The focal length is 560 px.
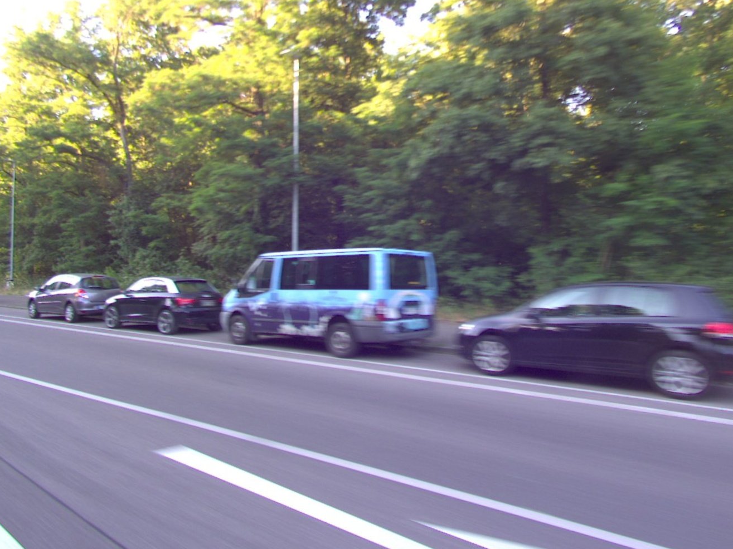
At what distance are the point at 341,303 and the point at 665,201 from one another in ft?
25.9

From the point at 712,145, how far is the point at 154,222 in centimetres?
2321

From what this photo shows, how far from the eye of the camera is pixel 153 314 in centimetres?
1408

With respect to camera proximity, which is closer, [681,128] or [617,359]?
[617,359]

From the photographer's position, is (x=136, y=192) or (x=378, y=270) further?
(x=136, y=192)

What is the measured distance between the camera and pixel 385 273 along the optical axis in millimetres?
9824

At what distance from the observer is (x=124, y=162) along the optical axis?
3536 cm

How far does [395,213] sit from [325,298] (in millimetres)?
8605

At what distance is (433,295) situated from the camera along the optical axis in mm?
11061

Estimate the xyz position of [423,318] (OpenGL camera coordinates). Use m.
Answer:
(1.10, -0.82, -10.68)

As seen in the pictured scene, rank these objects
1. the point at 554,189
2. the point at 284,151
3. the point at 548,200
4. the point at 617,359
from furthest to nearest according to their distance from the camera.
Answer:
the point at 284,151 > the point at 548,200 > the point at 554,189 > the point at 617,359

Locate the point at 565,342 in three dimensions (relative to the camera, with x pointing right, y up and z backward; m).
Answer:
(2.80, -0.92, -7.82)

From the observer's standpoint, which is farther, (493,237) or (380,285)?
(493,237)

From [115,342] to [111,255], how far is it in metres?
25.4

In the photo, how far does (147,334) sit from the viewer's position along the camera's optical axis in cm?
1456

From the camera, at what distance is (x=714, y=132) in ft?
48.0

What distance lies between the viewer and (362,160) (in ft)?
67.1

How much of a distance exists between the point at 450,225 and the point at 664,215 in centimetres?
884

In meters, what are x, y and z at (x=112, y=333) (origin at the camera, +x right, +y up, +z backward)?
(-6.63, -1.49, -14.66)

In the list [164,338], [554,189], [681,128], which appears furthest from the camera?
[554,189]

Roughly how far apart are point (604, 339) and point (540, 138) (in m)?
8.13

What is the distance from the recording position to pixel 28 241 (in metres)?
38.4

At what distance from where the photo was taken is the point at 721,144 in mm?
15004
